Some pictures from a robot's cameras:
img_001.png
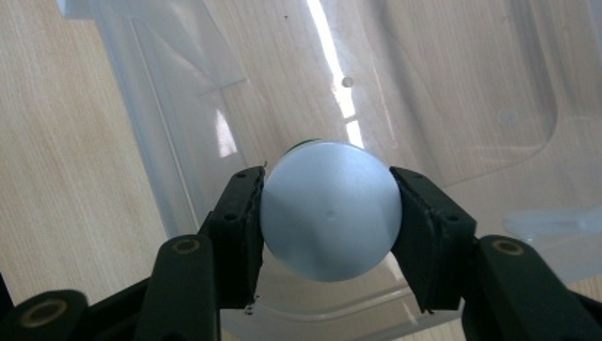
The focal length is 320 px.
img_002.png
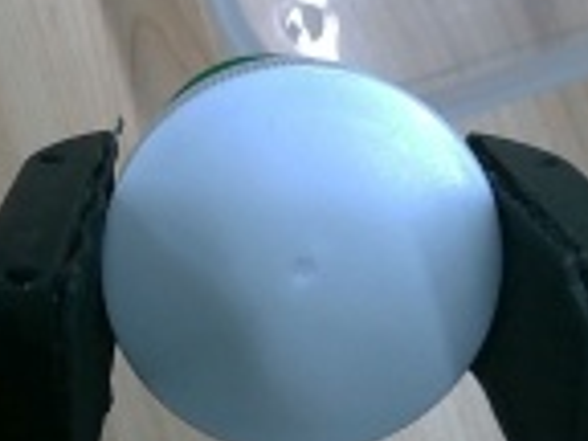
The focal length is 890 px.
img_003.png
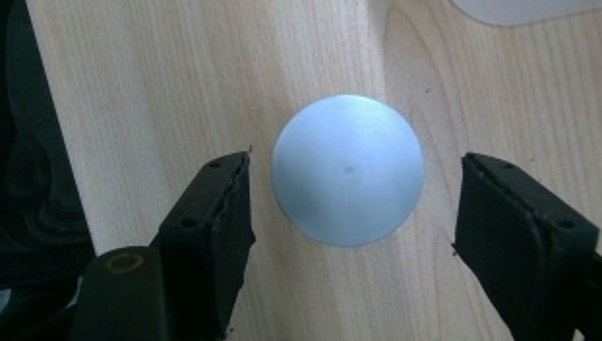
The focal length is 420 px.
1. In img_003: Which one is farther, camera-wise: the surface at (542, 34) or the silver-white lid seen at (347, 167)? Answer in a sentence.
Of the two, the surface at (542, 34) and the silver-white lid seen at (347, 167), the farther is the surface at (542, 34).
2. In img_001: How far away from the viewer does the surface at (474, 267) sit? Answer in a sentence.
The camera depth at the surface at (474, 267) is 2.7 inches.
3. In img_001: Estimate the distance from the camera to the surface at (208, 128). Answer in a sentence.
Along the camera's viewing axis, the surface at (208, 128) is 6.9 inches out.
